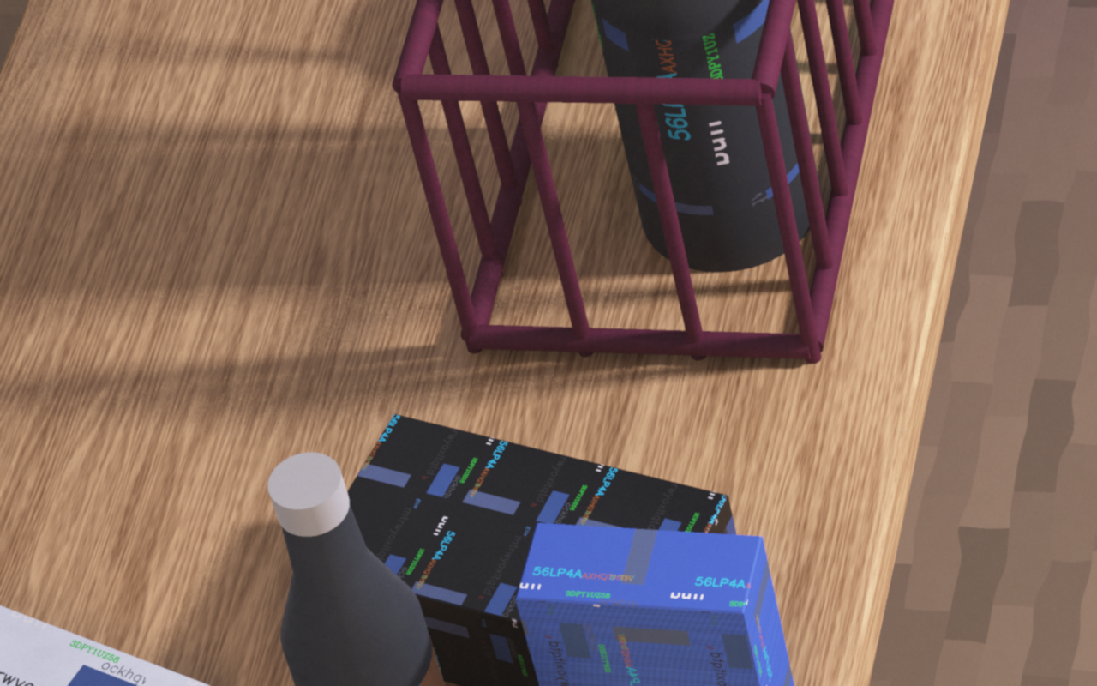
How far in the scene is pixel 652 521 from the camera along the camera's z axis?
2.060 m

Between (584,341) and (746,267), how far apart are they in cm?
9.0

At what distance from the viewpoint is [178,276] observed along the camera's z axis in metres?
2.301

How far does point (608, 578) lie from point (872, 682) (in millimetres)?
949

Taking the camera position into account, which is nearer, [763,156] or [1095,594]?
[763,156]

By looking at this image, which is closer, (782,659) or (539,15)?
(782,659)

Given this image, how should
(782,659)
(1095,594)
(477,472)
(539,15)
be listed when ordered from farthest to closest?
(1095,594) → (539,15) → (477,472) → (782,659)

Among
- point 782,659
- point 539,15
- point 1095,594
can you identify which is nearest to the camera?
point 782,659

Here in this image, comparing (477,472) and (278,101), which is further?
(278,101)

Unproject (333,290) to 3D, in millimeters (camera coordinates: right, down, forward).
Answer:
(-104, -26, 2276)

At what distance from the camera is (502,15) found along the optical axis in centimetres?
226.2

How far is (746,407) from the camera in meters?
2.179

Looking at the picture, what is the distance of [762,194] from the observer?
2208 mm

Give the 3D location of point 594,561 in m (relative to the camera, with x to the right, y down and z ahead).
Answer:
(0.019, 0.090, 1.926)

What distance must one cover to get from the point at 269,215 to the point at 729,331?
0.254 metres

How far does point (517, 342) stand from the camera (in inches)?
87.31

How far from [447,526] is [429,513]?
1.2cm

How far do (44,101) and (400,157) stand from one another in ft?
0.659

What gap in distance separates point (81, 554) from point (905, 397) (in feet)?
1.280

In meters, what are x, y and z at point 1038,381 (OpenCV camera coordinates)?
(0.312, 0.024, 2.986)

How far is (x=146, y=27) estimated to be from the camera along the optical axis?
2427mm

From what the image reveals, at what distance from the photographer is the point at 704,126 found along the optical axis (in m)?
2.167

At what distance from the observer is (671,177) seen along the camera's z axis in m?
2.199
